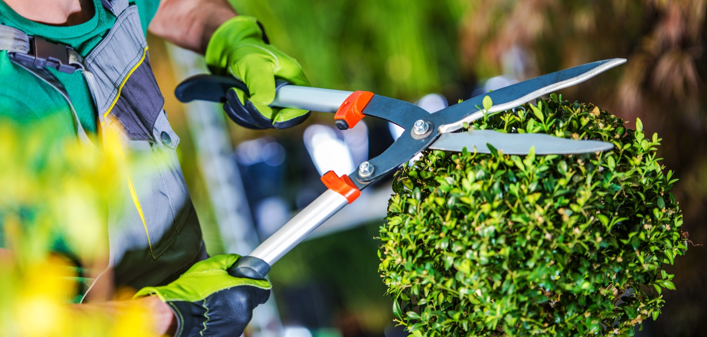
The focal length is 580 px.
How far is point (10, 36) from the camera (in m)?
0.508
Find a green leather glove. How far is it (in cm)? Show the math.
Position in the image: (255, 72)
Endpoints: (227, 21), (282, 127)
Size in pixels = √((282 - 227)² + (127 - 21)²) = 119 px
Physical size ≈ 15.7 cm
Distance = focal length · physical size / size in pixels = 580 · 15.7 / 119 = 76.5 cm
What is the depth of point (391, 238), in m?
0.550
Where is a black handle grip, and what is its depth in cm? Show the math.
Position in the image: (208, 88)
Endpoints: (175, 91), (245, 84)
Size in pixels = √((245 - 175)² + (91 - 84)²) = 70 px
Physical size ≈ 9.1 cm
Distance = focal length · physical size / size in pixels = 580 · 9.1 / 70 = 75.4 cm
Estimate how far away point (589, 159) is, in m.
0.516
